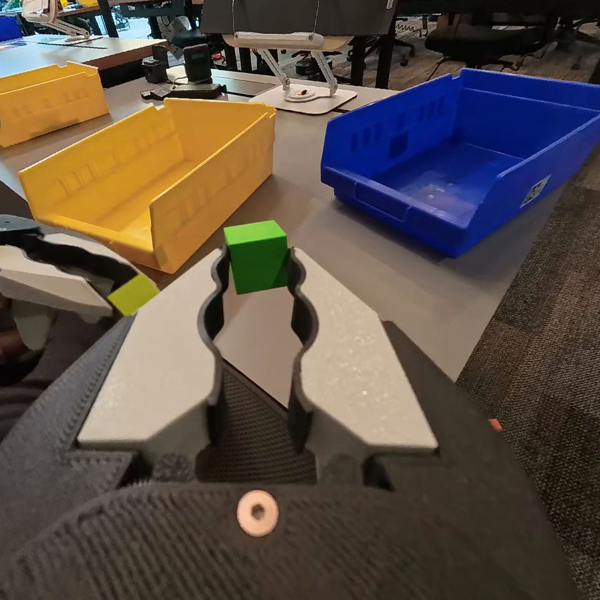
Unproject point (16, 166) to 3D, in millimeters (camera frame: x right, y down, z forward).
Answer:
(-580, -275, 606)

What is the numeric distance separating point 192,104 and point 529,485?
60.7cm

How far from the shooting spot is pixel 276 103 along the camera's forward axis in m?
0.76

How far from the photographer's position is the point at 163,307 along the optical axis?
9.3cm

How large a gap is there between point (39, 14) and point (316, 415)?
186.1 centimetres

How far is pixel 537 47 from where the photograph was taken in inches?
76.24

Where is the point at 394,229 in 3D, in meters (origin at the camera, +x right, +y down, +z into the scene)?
(0.112, -0.090, 0.426)

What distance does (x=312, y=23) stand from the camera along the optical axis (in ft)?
1.98

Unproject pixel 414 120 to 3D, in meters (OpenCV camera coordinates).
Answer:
(0.166, -0.270, 0.510)

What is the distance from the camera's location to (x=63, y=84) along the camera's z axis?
27.22 inches

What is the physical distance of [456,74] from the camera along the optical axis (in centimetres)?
301.1

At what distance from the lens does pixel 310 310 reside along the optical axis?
0.10 m

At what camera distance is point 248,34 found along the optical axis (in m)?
0.66

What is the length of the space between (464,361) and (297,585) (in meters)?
0.29

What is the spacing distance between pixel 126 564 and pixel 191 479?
0.049 feet

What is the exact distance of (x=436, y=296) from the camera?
35.1 cm
